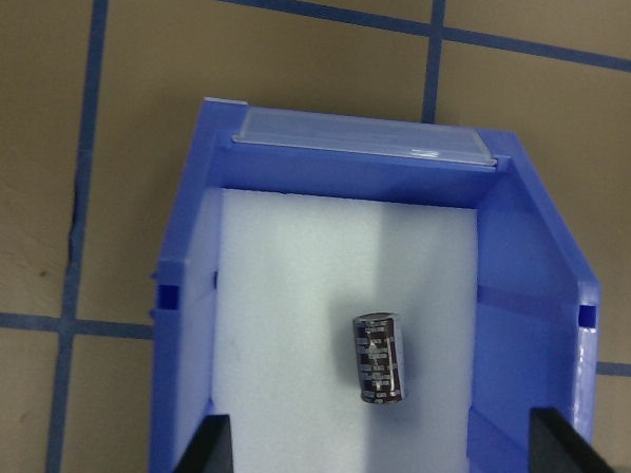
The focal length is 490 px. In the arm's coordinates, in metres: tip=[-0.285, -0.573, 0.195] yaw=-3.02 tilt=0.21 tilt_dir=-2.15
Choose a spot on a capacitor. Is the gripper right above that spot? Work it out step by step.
Capacitor: at (378, 343)
Going straight down, the gripper lands at: (325, 345)
Error right in the picture ≈ 0.030 m
Error up in the picture ≈ 0.003 m
Picture right, in the arm's axes = (cos(yaw), sin(yaw)) = (cos(-3.02), sin(-3.02)) = (-0.993, -0.121)
Picture up, in the arm's axes = (-sin(yaw), cos(yaw)) = (0.121, -0.993)
Move = error right × picture right + error up × picture up = 0.030 × (-0.993, -0.121) + 0.003 × (0.121, -0.993) = (-0.029, -0.007) m
Target = tip + move = (-0.285, -0.573) + (-0.029, -0.007) = (-0.314, -0.580) m
Length of the move = √((-0.029)² + (-0.007)²) = 0.030 m
Lined up (within 0.02 m)? 0.030 ≥ 0.02, so no
